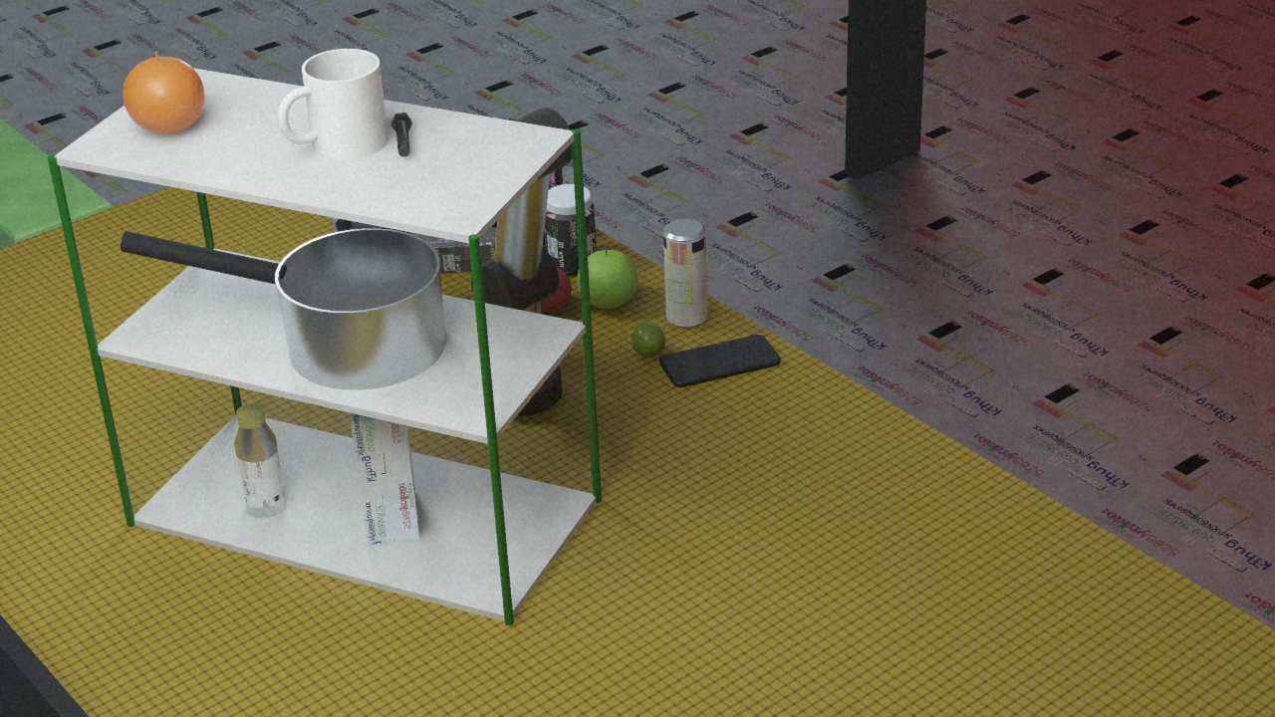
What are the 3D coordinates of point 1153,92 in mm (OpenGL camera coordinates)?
(1188, 613, -4759)

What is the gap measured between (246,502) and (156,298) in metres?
0.248

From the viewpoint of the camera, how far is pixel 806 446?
2.411 metres

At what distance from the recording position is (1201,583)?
10.816 feet

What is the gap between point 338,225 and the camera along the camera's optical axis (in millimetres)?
2611

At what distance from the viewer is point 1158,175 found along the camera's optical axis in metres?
4.425

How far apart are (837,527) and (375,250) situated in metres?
0.589

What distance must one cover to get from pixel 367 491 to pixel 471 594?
162mm

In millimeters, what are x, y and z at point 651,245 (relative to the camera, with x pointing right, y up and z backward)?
(30, 233, -4257)

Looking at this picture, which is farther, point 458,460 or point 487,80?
point 487,80

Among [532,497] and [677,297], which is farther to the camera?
[677,297]

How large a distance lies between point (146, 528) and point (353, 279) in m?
0.381

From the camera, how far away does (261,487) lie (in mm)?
2298

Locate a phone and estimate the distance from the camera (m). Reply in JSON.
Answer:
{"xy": [719, 360], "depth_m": 2.554}

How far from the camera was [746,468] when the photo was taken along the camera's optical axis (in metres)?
2.379

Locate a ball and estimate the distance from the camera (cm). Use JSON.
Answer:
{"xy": [647, 340], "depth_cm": 255.5}

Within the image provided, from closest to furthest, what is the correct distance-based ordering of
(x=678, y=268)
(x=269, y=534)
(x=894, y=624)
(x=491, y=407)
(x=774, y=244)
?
(x=491, y=407) < (x=894, y=624) < (x=269, y=534) < (x=678, y=268) < (x=774, y=244)

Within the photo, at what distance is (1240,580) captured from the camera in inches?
129.89

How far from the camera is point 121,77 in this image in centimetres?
503.3
